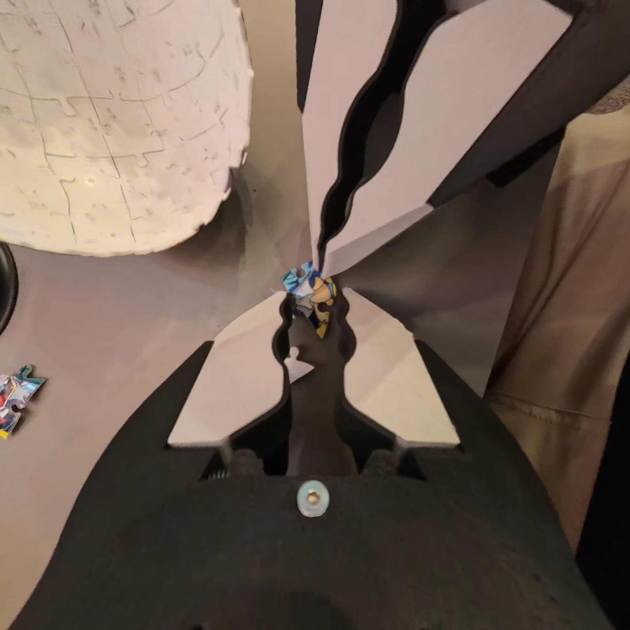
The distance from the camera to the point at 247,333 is 9.7 centimetres.
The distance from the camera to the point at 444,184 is 7.5 centimetres.
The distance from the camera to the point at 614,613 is 11.4 centimetres.
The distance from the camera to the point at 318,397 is 14.2 centimetres.
